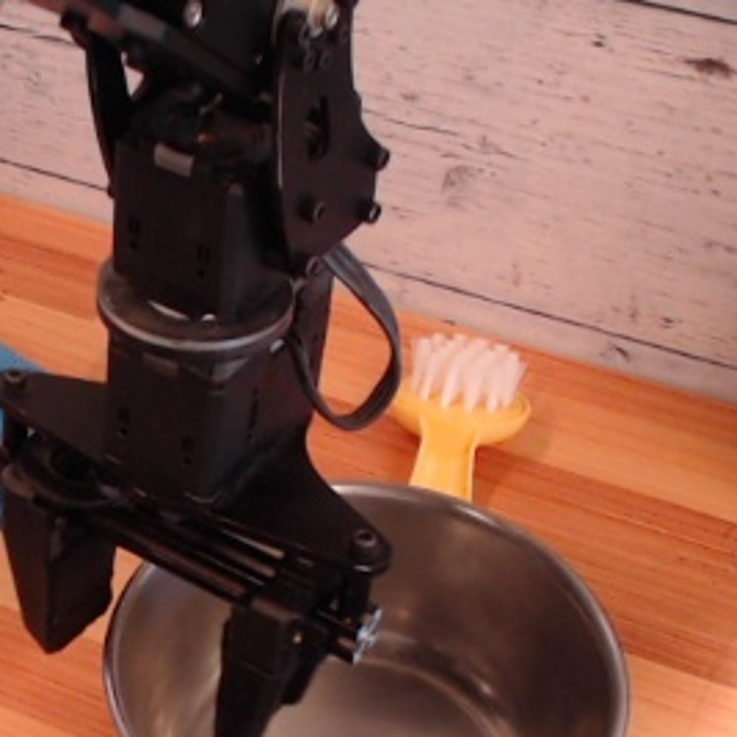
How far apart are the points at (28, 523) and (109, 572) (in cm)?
4.1
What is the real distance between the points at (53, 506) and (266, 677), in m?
0.063
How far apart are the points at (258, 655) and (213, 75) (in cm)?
13.2
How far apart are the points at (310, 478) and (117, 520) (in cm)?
4.7
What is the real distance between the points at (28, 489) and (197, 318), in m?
0.073
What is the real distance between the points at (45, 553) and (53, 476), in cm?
1.8
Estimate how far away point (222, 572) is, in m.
0.369
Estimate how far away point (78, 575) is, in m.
0.406
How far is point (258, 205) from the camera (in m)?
0.313
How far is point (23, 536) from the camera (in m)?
0.388
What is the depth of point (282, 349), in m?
0.348
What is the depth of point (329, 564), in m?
0.357
